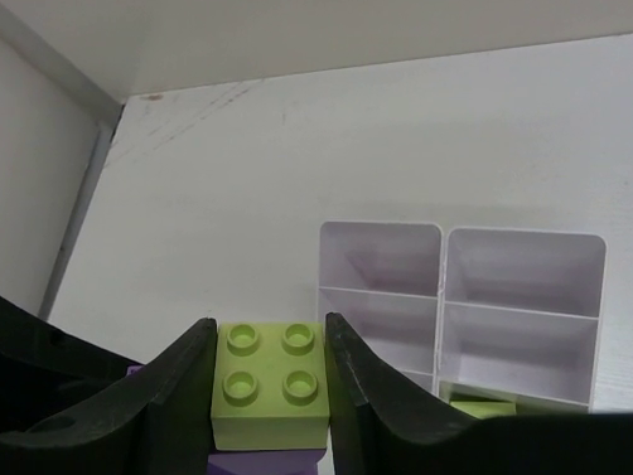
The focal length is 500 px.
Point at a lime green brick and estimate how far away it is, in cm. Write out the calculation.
Pixel: (269, 396)
Edge pixels: (269, 324), (269, 449)
Apparent span = 449 - 324 = 125 px
Real span ~ 3.4 cm
Distance = focal length * real span / apparent span = 500 * 3.4 / 125 = 13.6 cm
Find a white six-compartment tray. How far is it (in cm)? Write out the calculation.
Pixel: (491, 315)
Edge pixels: (317, 307), (598, 324)
Apparent span = sqrt((598 - 317)**2 + (324 - 307)**2) = 282 px
Real span ~ 19.3 cm
Distance = focal length * real span / apparent span = 500 * 19.3 / 282 = 34.2 cm
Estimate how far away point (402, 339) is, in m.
0.456
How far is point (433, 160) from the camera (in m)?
0.512
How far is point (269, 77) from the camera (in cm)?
65.3
